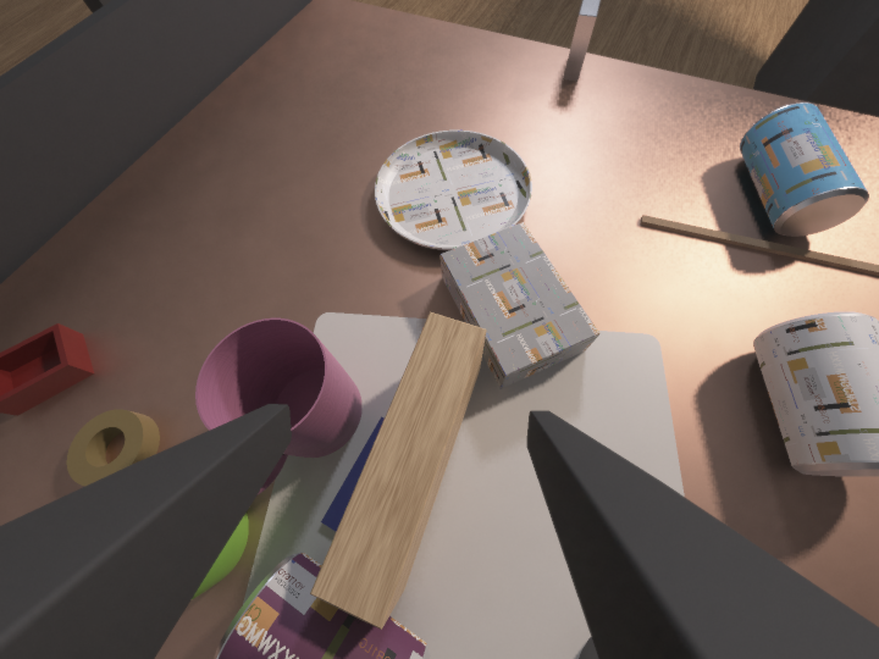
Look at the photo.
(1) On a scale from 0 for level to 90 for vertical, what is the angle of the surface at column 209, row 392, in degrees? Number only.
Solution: 90
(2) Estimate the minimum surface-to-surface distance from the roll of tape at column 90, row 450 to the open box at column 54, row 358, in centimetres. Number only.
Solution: 5.9
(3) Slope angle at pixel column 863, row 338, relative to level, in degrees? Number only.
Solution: 2
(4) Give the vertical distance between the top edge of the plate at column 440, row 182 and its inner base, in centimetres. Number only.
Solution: 1.3
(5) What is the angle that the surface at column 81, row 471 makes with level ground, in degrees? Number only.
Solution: 0
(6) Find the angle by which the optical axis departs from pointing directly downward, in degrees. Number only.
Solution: 24
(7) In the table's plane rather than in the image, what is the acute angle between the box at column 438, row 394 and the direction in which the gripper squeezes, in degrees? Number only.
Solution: 71
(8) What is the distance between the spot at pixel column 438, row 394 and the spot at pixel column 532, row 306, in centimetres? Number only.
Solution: 12.9
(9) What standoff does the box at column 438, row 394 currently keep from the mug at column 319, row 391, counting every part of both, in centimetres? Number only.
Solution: 4.0
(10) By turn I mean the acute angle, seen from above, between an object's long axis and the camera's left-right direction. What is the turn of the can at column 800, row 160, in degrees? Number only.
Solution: 88
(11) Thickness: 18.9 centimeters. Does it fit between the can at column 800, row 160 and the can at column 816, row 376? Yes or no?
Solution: No.
